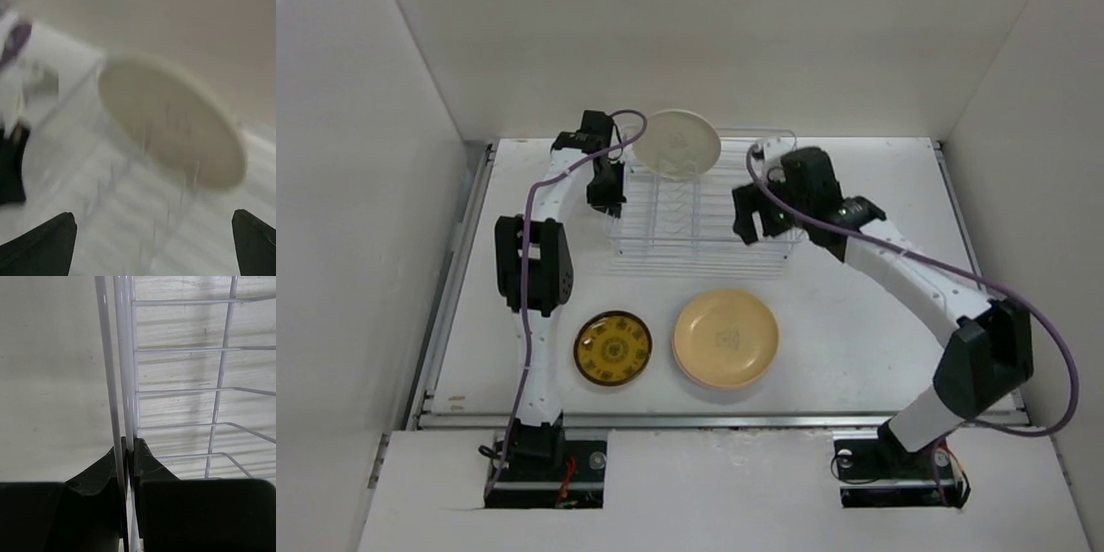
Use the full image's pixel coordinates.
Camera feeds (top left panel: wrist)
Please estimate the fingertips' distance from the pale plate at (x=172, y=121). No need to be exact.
The fingertips are 0.22 metres from the pale plate at (x=172, y=121).
